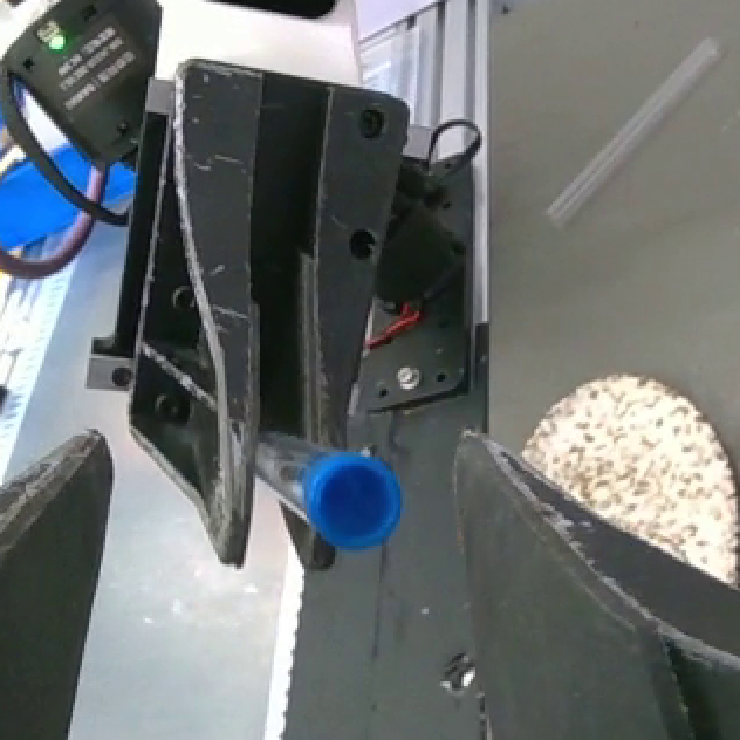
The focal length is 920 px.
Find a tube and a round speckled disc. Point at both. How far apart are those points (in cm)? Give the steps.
Tube: at (345, 495), depth ≈ 12.7 cm
Round speckled disc: at (626, 448), depth ≈ 45.1 cm
Gap in the image plane ≈ 15.6 cm
Depth gap = 45.1 - 12.7 = 32.4 cm
Distance = √(gap in the image plane² + depth gap²) = √(15.6² + 32.4²) = 36.0 cm
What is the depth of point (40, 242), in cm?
102.9
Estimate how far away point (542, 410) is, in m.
0.500
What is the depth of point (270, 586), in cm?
54.6
